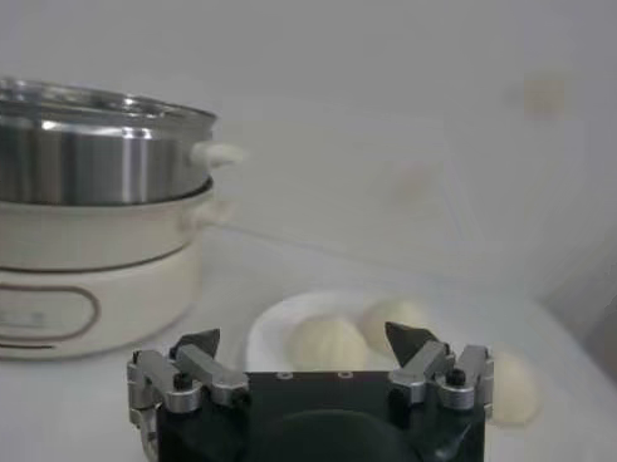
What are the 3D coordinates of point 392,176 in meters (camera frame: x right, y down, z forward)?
(0.139, -0.091, 0.705)

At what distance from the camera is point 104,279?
357 mm

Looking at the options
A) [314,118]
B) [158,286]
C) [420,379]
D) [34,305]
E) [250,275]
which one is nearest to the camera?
[420,379]

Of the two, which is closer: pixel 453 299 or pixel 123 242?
pixel 123 242

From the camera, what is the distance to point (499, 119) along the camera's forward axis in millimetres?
651

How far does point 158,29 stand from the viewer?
2.337 feet

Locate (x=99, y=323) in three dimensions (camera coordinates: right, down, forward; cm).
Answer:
(-19.0, 8.4, 36.7)

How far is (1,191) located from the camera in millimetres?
297

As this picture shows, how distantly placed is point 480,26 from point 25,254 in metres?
0.642

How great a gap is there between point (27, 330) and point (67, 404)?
7.6cm

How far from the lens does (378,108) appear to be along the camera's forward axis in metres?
0.674

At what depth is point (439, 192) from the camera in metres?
0.701

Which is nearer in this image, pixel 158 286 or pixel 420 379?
pixel 420 379

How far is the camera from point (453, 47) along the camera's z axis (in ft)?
2.065

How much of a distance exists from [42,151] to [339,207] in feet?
1.665

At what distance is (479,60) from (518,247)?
0.306m

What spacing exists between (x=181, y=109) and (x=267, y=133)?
230 millimetres

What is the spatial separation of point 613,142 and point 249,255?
57.7cm

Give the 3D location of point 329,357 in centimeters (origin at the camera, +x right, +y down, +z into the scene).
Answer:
(2.0, 12.4, 40.8)

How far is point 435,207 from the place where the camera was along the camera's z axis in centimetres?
71.0

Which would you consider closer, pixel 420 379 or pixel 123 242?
pixel 420 379

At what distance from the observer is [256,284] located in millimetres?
587

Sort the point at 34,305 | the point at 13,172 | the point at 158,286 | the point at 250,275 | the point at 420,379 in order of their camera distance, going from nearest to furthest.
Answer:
the point at 420,379
the point at 13,172
the point at 34,305
the point at 158,286
the point at 250,275
